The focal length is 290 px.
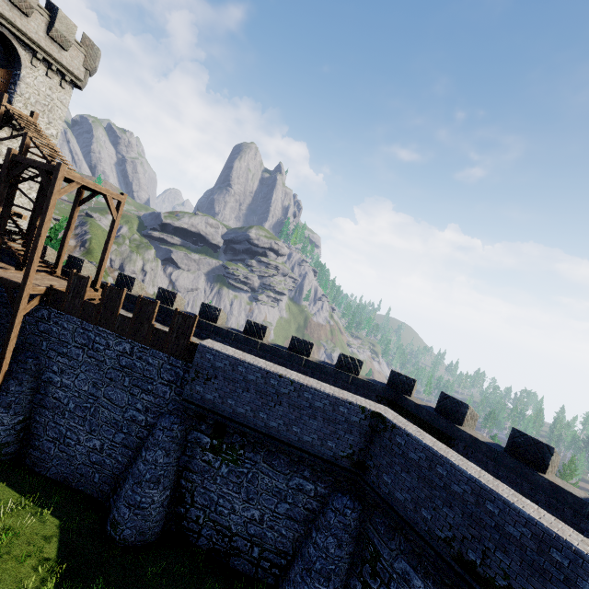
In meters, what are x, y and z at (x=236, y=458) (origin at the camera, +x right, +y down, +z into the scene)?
(-2.61, 7.33, 13.14)

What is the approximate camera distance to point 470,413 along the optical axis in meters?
13.2

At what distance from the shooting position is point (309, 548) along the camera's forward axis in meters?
11.6

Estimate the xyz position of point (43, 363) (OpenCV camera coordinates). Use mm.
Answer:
(-12780, 3541, 15008)

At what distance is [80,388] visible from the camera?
47.9ft

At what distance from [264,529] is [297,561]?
186 centimetres

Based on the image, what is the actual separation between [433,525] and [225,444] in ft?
27.7

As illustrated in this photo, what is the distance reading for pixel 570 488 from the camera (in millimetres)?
10141

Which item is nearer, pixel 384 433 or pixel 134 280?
pixel 384 433

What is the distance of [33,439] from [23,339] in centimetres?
514

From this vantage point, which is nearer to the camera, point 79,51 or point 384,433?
point 384,433

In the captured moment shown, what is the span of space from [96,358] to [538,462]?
19337 mm

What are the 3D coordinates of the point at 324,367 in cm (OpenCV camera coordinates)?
(164, 401, 1616)

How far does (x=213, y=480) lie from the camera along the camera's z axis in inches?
524

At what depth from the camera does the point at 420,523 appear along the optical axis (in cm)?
953

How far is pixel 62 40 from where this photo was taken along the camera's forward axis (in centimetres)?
2000

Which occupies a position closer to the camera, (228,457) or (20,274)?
(228,457)

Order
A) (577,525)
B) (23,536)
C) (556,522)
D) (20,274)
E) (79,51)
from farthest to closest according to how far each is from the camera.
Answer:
1. (79,51)
2. (20,274)
3. (23,536)
4. (577,525)
5. (556,522)

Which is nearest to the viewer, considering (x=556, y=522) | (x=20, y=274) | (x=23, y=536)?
(x=556, y=522)

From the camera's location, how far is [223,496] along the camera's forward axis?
13219 mm

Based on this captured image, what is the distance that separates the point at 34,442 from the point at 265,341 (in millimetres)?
12693

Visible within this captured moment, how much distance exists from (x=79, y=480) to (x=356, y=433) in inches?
545

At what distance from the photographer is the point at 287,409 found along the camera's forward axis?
40.3ft
